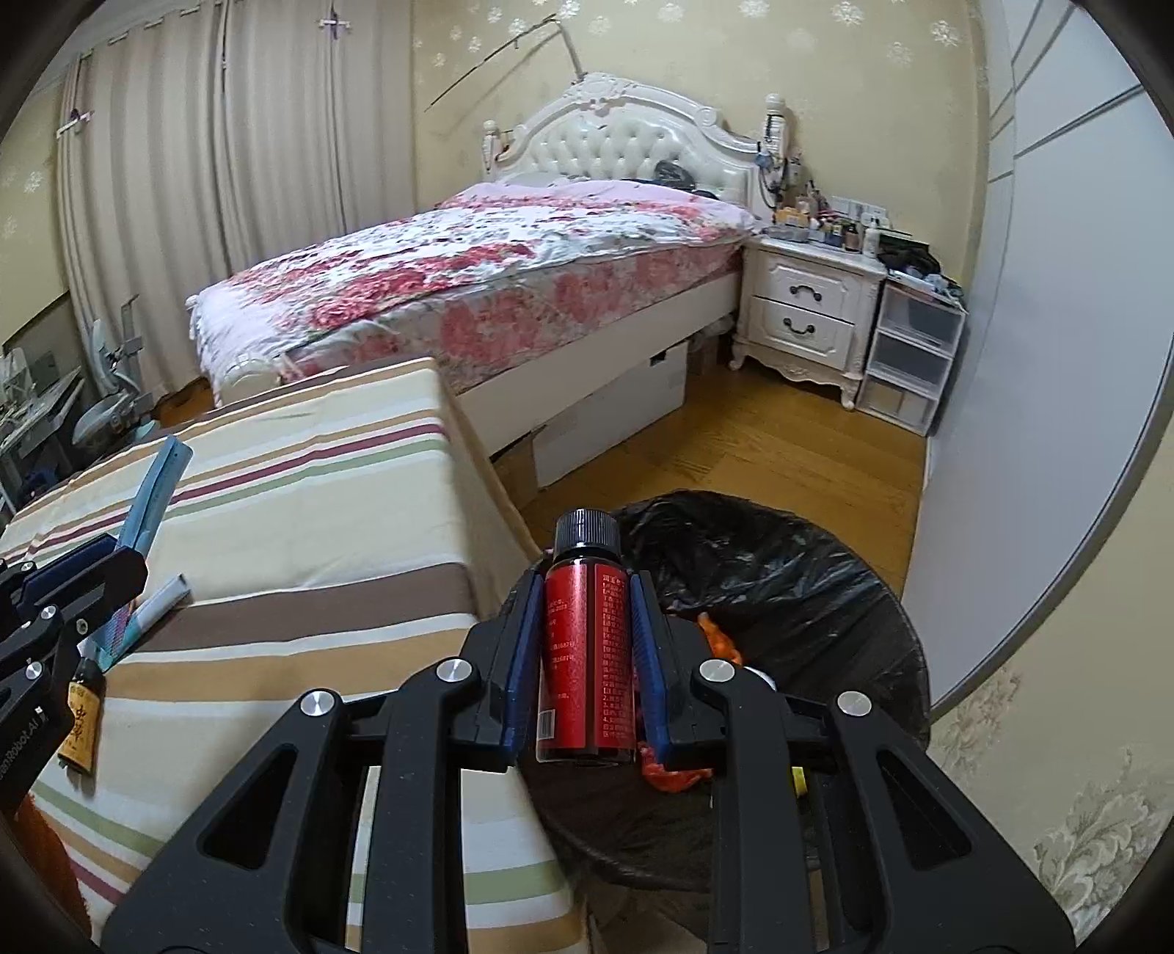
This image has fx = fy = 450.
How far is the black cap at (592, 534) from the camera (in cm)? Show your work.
Actual size ≈ 1.8 cm
Edges: (554, 535), (619, 534)
Size in the image = √((619 - 554)² + (535 - 534)²) = 65 px
Depth = focal length × actual size / size in the image = 450 × 1.8 / 65 = 12.5 cm
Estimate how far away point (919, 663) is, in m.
0.209
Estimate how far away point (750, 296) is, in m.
1.564
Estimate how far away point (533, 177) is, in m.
2.091
